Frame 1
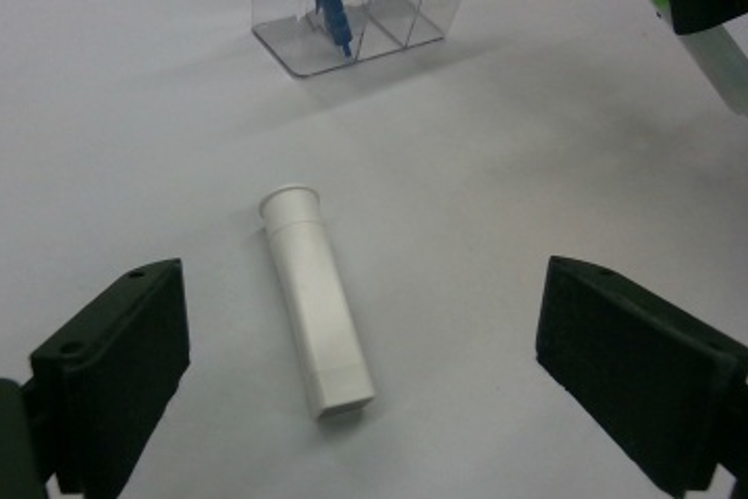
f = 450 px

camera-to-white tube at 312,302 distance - 16.6 centimetres
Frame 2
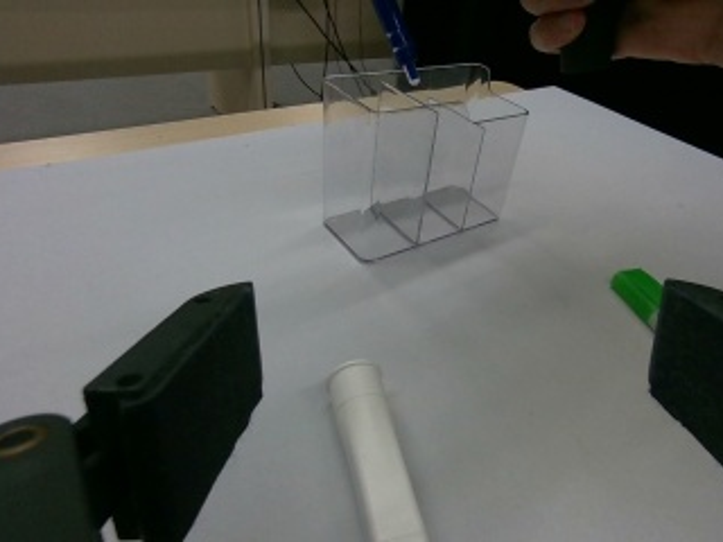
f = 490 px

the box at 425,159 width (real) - 13.3 centimetres
